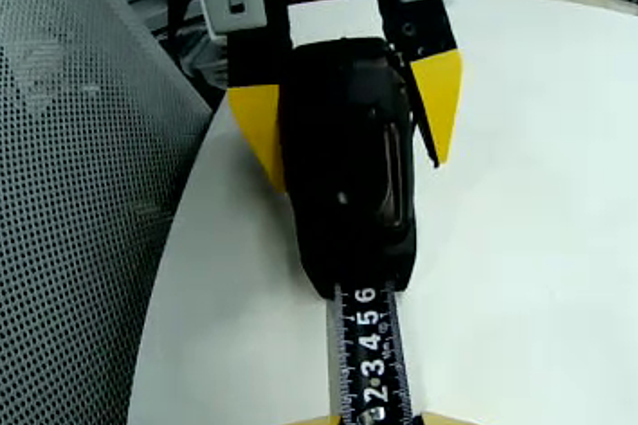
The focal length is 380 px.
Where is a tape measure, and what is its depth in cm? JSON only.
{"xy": [373, 373], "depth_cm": 12.7}
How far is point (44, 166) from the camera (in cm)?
13.4
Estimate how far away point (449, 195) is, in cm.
19.2
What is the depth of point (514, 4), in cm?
40.1
